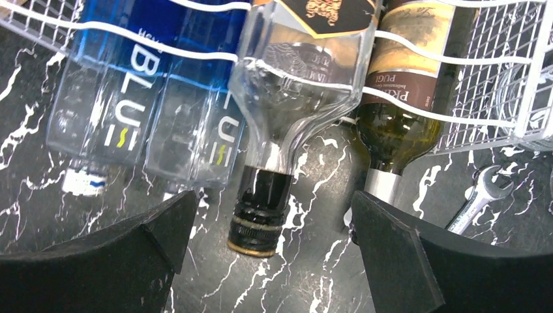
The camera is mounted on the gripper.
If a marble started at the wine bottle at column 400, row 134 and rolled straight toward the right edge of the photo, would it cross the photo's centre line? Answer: No.
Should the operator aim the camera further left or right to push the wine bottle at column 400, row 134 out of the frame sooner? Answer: Left.
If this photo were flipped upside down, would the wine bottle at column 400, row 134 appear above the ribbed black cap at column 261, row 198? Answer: No.
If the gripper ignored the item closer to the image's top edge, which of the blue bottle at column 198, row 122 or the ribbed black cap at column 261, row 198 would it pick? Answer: The ribbed black cap.
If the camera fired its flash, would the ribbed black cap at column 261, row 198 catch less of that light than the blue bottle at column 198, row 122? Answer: No.
